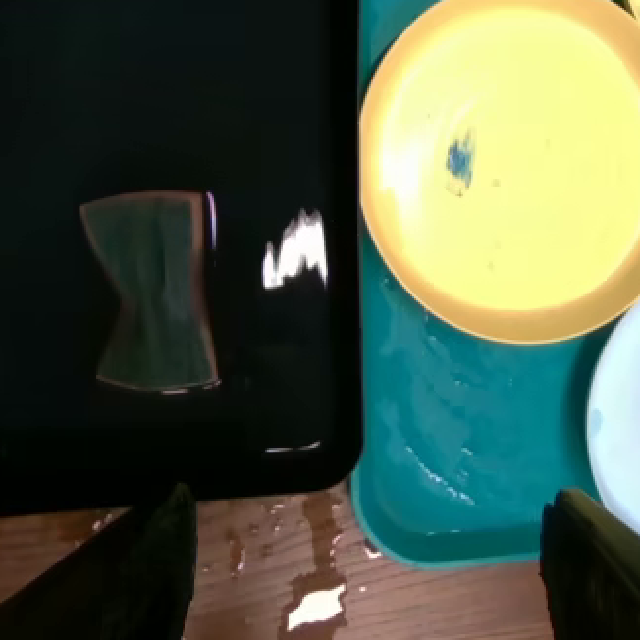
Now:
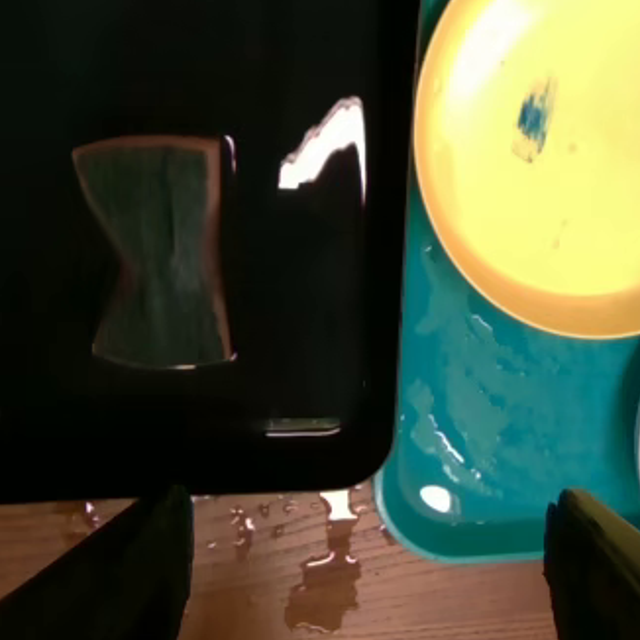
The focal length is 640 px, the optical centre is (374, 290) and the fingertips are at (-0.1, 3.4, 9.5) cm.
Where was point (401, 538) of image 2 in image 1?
[384, 549]
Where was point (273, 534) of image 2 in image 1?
[263, 554]
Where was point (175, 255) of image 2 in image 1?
[166, 288]
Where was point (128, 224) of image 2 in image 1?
[126, 263]
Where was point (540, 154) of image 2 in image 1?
[469, 189]
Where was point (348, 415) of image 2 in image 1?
[326, 430]
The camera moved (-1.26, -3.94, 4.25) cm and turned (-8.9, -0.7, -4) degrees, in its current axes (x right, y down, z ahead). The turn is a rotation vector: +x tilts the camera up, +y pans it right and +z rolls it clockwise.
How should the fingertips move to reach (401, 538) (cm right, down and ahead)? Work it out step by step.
Match in image 1: (384, 549)
Lens distortion: small
Without the rotation = (384, 549) rotated by (8.9, 0.7, 4) degrees = (377, 440)
Shift in y = 440 − 538 = -98 px
Pixels from centre = 440 − 290 = 150 px
Depth = (focal length × move down − pixels from centre × move ahead) ÷ shift = (640 × (-3.94) − 150 × 4.25) ÷ (-98) = (-2521.6 − 637.5) ÷ (-98) = -3159.1 ÷ (-98) = 32.2 cm
Right of the camera = (x − centre x) × depth ÷ focal length = (401 − 374) × 32.2 ÷ 640 = 1.4 cm
Down from the camera = (y − centre y) × depth ÷ focal length = (538 − 290) × 32.2 ÷ 640 = 12.5 cm
From the fingertips = (right, down, depth) − fingertips = (1.4, 12.5, 32.2) − (-0.1, 3.4, 9.5) = (1.5, 9.1, 22.7) cm
Between the fingers? no
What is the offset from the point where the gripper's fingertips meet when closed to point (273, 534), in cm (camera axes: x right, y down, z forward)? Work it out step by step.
Match in image 1: (263, 554)
Lens distortion: small
Without the rotation = (263, 554) rotated by (8.9, 0.7, 4) degrees = (262, 436)
Shift in y = 436 − 534 = -98 px
Pixels from centre = 436 − 290 = 146 px
Depth = (focal length × move down − pixels from centre × move ahead) ÷ shift = (640 × (-3.94) − 146 × 4.25) ÷ (-98) = (-2521.6 − 620.5) ÷ (-98) = -3142.1 ÷ (-98) = 32.1 cm
Right of the camera = (x − centre x) × depth ÷ focal length = (273 − 374) × 32.1 ÷ 640 = -5.1 cm
Down from the camera = (y − centre y) × depth ÷ focal length = (534 − 290) × 32.1 ÷ 640 = 12.2 cm
From the fingertips = (right, down, depth) − fingertips = (-5.1, 12.2, 32.1) − (-0.1, 3.4, 9.5) = (-5.0, 8.8, 22.6) cm
Between the fingers? no
